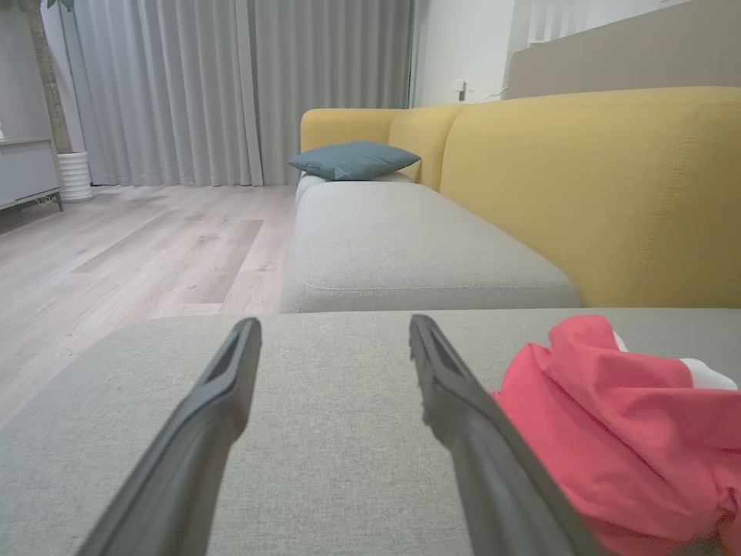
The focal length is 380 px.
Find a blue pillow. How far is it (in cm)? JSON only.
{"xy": [351, 158], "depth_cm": 173.5}
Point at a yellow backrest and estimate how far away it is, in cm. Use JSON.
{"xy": [626, 187], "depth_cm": 63.8}
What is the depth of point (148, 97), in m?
3.394
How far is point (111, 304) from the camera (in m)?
1.343
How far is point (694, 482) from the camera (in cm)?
17.4
